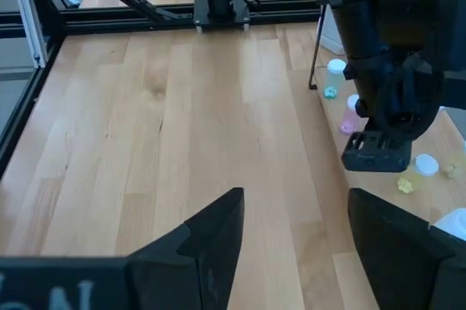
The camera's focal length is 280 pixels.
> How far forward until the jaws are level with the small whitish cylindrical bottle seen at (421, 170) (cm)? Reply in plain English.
The along-axis distance from the fingertips to the small whitish cylindrical bottle seen at (421, 170) works out to 19.7 centimetres.
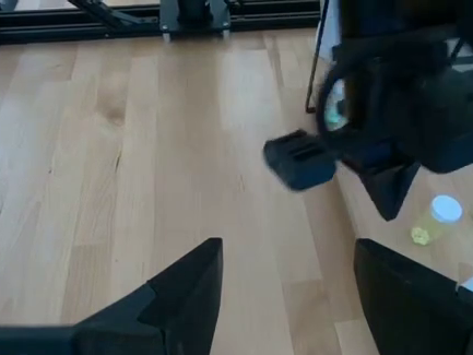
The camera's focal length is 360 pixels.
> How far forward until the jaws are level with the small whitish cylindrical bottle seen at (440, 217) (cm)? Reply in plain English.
The along-axis distance from the fingertips to the small whitish cylindrical bottle seen at (440, 217) works out to 19.8 centimetres.
